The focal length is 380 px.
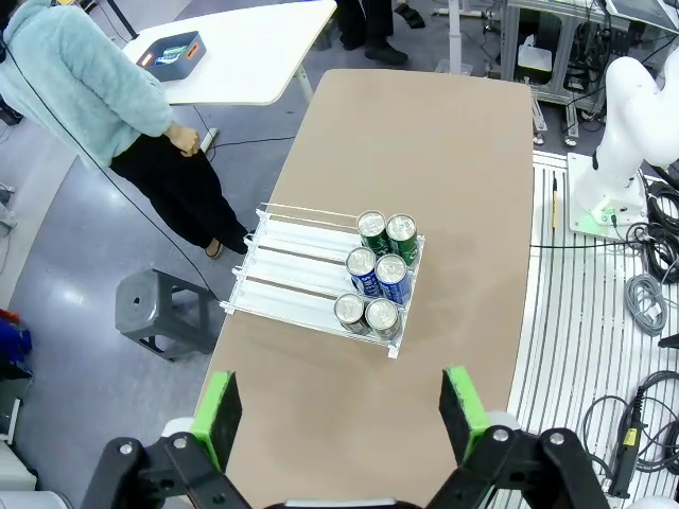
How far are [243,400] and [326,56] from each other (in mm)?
2421

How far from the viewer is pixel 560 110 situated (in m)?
1.84

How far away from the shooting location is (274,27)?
4.068 ft

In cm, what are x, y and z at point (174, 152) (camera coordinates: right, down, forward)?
(-54.9, -34.3, 114.0)

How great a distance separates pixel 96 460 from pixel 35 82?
1916mm

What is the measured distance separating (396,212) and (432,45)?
208.0 cm

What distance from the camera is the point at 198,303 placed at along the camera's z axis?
175.7 cm

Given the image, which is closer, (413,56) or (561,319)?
(561,319)

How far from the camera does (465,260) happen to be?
737 millimetres

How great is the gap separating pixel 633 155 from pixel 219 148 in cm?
222.2

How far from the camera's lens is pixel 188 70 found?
1224mm

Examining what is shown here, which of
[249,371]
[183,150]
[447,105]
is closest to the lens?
[249,371]

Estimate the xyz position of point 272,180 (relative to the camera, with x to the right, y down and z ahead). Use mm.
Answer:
(-390, -425, 2086)

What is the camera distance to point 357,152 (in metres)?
0.90

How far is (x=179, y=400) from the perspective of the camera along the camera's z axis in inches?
65.05

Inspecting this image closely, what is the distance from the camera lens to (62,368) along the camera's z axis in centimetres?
186.9

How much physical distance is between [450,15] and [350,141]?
46.45 inches

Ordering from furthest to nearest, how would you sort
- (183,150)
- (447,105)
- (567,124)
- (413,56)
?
(413,56) > (567,124) > (183,150) > (447,105)

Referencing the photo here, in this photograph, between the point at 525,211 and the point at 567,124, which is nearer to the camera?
the point at 525,211

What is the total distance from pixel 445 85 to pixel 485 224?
0.43m

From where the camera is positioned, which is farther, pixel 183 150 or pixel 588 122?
pixel 588 122

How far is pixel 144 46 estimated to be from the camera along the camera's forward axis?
4.805 ft

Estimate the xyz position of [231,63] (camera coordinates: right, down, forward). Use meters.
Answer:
(-0.389, -0.684, 1.192)
